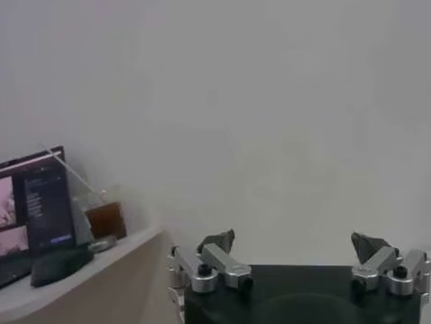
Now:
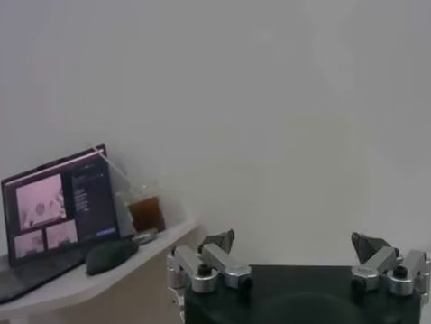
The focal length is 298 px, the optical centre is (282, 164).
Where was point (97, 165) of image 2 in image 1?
[54, 168]
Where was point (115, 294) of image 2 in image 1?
[70, 305]
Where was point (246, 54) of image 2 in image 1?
[215, 60]
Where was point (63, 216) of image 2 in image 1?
[11, 222]
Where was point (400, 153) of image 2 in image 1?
[364, 163]
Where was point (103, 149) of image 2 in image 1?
[60, 151]
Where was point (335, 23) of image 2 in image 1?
[304, 33]
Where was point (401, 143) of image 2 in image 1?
[365, 153]
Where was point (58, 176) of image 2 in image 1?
[8, 179]
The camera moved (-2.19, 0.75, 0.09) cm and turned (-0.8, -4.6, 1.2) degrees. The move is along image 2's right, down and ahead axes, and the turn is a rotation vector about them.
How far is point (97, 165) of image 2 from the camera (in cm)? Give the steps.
In image 1: (54, 168)
Lens distortion: small
Without the rotation = (54, 168) rotated by (0.8, 4.6, -1.2) degrees = (90, 168)
Shift in x = 90 - 97 = -7 px, too small to triangulate
Depth ≈ 75.4 cm
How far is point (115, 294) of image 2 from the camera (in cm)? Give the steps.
In image 1: (70, 305)
Lens distortion: small
Without the rotation = (70, 305) rotated by (0.8, 4.6, -1.2) degrees = (108, 297)
Shift in x = 108 - 115 = -7 px, too small to triangulate
Depth ≈ 81.8 cm
